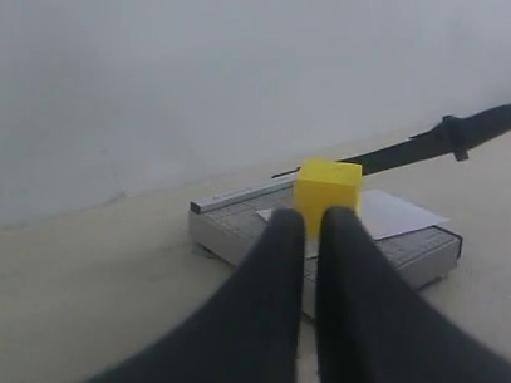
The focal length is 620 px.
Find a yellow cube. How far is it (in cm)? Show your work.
Pixel: (325, 185)
Endpoints: (294, 196), (358, 205)
Size in the image = sqrt((358 - 294)^2 + (205 - 196)^2) = 65 px
Physical size ≈ 6.3 cm
Distance = focal length * physical size / size in the image = 620 * 6.3 / 65 = 60.1 cm
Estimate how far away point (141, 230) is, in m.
0.691
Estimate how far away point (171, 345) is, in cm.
6.8
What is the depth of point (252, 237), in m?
0.601
